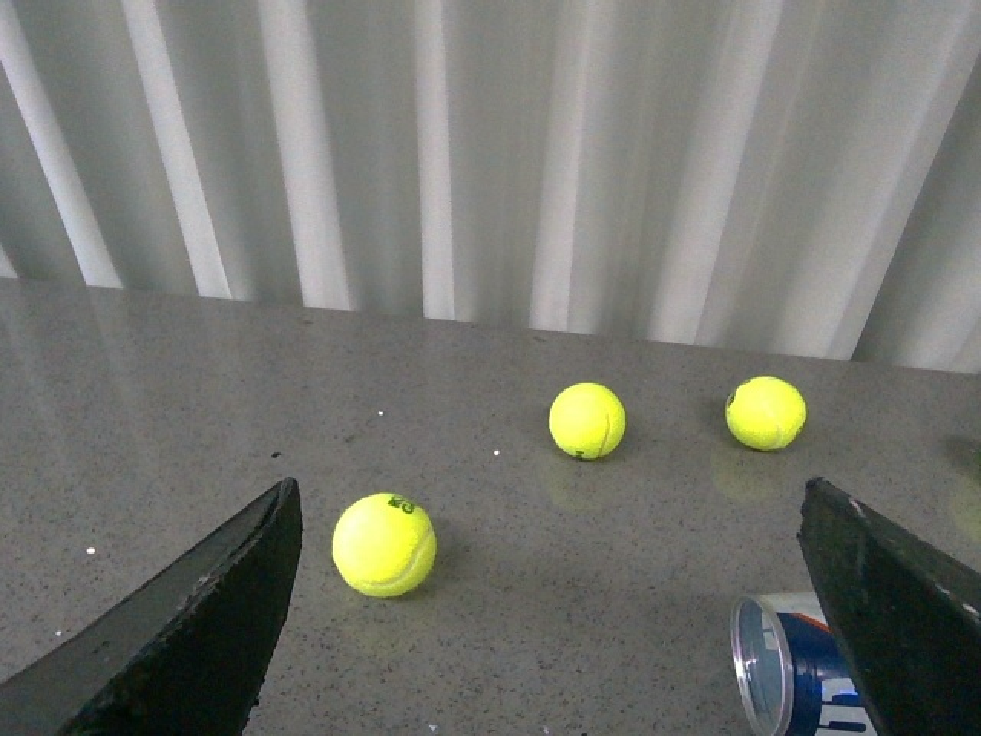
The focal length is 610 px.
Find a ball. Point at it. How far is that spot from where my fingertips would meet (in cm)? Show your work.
Where the fingertips would meet: pixel (543, 505), depth ≈ 10.2 cm
Ball: pixel (383, 551), depth ≈ 37.7 cm
Ahead = object depth − fingertip depth = 37.7 − 10.2 = 27.5 cm
Right of the fingertips ≈ -7.4 cm
Down from the fingertips ≈ 8.6 cm
Straight-line distance = √(ahead² + right² + down²) = √(27.5² + (-7.4)² + 8.6²) = 29.7 cm
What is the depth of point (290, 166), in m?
0.676
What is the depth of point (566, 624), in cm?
39.3
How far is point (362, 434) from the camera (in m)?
0.554
